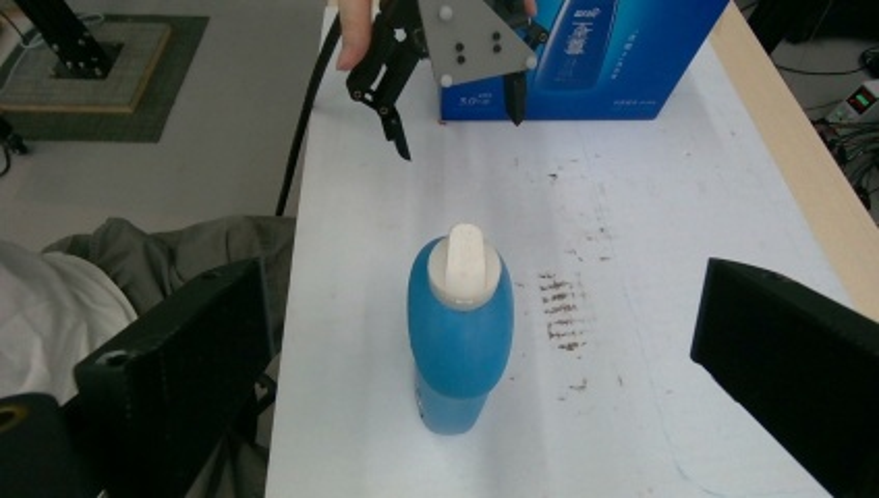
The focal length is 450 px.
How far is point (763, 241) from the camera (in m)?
0.437
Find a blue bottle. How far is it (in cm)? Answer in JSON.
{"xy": [459, 277], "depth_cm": 19.4}
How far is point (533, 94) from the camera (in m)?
0.474
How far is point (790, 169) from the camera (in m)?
0.487
